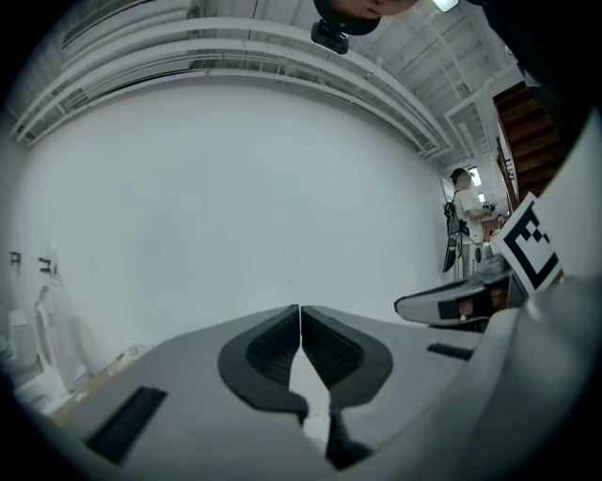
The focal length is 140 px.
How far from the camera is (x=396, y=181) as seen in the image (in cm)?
107.8

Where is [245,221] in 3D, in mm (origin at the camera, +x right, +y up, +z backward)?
(-260, 102, -653)

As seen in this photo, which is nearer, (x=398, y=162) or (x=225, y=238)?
(x=225, y=238)

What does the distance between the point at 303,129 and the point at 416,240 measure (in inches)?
52.60

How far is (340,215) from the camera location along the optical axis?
83.8 cm

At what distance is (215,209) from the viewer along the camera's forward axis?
0.607 metres

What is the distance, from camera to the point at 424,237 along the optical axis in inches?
46.71

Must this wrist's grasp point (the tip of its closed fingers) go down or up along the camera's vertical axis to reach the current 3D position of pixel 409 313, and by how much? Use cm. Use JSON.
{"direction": "down", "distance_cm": 2.4}

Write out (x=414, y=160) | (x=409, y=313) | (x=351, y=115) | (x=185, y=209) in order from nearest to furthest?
(x=409, y=313) → (x=185, y=209) → (x=351, y=115) → (x=414, y=160)

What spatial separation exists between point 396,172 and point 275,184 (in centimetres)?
114.6

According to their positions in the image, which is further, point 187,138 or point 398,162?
point 398,162

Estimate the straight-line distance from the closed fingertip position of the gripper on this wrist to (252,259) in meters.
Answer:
0.590

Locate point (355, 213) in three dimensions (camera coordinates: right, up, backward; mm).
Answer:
(357, 188, -881)

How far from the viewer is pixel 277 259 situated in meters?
0.692

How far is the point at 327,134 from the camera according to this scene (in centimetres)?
86.8

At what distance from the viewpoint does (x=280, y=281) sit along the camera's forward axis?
0.689 meters

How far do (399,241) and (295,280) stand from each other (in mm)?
906

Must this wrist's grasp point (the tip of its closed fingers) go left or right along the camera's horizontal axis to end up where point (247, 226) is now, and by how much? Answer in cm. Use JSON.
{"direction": "left", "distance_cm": 25.8}

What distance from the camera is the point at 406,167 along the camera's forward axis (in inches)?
46.19

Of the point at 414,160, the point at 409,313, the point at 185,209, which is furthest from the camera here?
the point at 414,160

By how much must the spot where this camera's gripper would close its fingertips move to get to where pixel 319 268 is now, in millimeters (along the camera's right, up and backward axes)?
(97, -88, -656)

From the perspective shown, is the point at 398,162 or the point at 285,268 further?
the point at 398,162

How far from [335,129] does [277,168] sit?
62.7 cm

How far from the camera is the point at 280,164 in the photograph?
73.5cm

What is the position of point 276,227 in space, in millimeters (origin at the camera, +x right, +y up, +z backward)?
(-120, 74, -702)

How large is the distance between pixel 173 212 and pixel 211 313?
1.666ft

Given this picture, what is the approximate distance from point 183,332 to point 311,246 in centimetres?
78.8
